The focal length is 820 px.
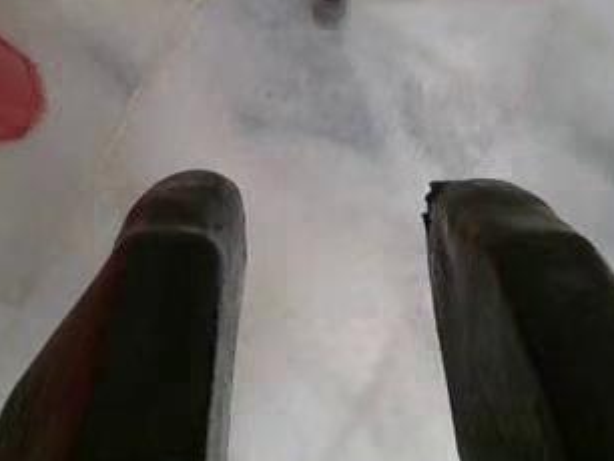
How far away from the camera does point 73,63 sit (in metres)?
0.65

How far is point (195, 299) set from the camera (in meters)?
0.07

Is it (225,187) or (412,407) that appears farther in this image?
(412,407)

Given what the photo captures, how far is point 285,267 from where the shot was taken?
662mm

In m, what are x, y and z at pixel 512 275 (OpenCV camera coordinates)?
(0.018, 0.004, 0.072)

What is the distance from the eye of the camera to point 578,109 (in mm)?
681

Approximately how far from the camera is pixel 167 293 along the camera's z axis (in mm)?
69

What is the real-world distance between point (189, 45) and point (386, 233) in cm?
22.5

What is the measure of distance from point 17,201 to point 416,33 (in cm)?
35.7

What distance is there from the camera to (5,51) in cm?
58.6

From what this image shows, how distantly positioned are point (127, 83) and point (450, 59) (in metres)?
0.27

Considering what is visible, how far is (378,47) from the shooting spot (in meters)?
0.67

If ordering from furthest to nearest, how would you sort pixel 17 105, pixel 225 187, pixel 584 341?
pixel 17 105, pixel 225 187, pixel 584 341

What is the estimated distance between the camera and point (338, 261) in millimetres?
665

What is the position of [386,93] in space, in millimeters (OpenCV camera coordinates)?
(65, -115, 667)

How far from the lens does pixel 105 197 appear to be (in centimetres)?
65.0

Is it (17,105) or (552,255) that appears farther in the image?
(17,105)

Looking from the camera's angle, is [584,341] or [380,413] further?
[380,413]

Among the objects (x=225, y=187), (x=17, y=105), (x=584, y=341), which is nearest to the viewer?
(x=584, y=341)

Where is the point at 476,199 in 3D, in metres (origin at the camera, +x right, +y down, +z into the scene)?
(0.018, -0.003, 0.087)

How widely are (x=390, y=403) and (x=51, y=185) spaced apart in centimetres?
32.6

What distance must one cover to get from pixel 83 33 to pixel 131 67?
0.161ft

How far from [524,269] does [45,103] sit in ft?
2.06
